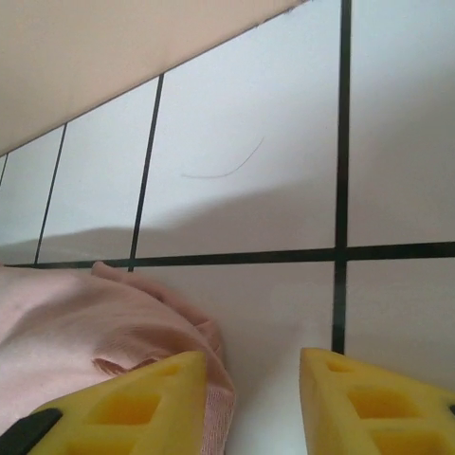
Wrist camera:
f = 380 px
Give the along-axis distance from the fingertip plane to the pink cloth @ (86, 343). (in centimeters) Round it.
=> 3
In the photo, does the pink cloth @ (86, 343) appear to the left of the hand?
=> Yep.
